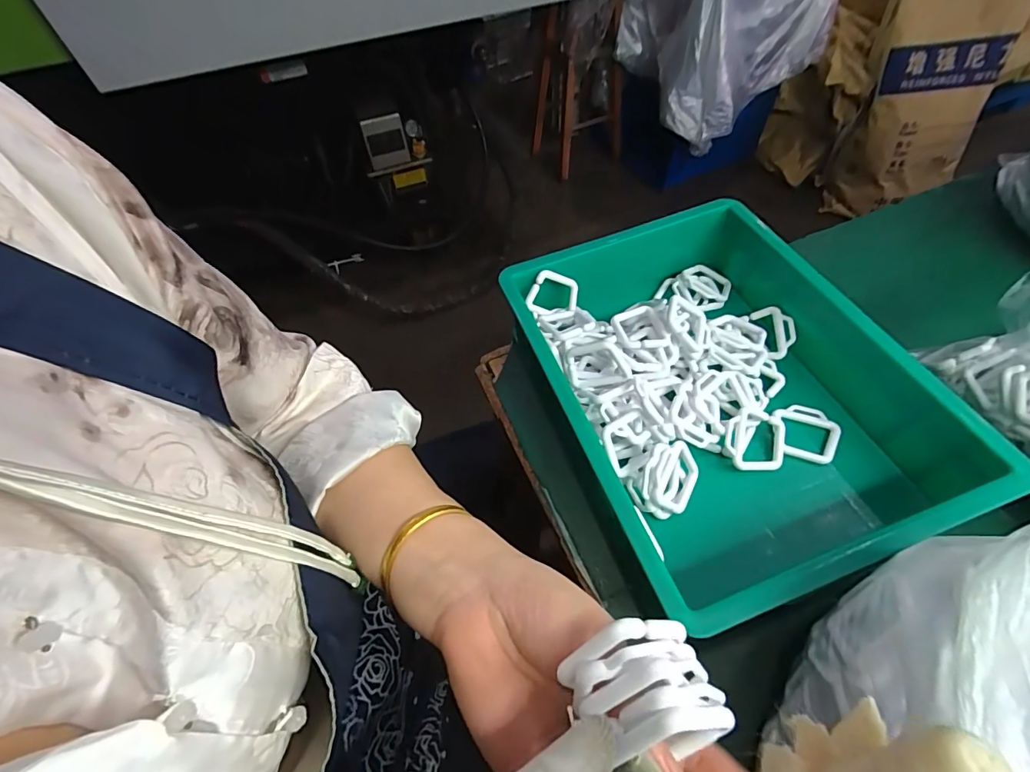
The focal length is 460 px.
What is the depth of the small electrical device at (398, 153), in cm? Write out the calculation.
Opposite edges: (388, 114), (405, 190)
Actual size: about 23.6 cm
Size in the image = sqrt((405 - 388)^2 + (190 - 114)^2) = 78 px
Distance = focal length * actual size / size in the image = 460 * 23.6 / 78 = 139.2 cm
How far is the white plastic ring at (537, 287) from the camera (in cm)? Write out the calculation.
Opposite edges: (525, 299), (577, 299)
Actual size: about 5.2 cm
Size in the image = 577 - 525 = 52 px
Distance = focal length * actual size / size in the image = 460 * 5.2 / 52 = 46.0 cm
